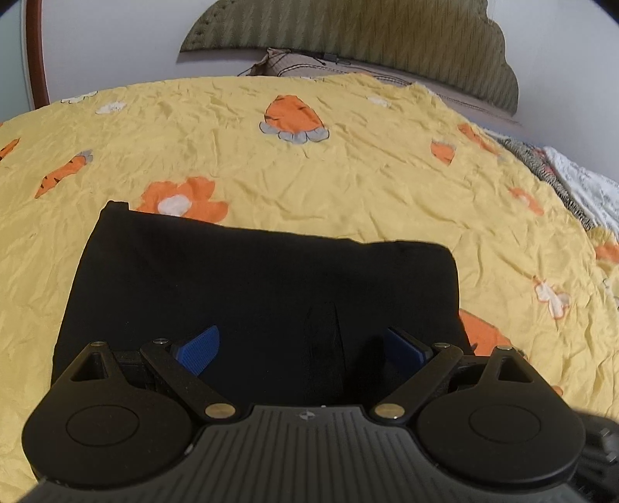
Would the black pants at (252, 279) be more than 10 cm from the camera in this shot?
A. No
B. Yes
B
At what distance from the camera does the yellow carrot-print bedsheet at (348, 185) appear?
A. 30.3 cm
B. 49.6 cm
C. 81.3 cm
A
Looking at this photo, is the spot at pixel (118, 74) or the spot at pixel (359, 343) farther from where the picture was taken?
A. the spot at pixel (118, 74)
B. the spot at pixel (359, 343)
A
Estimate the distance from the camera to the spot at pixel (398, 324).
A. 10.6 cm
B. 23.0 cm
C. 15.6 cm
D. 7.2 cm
C
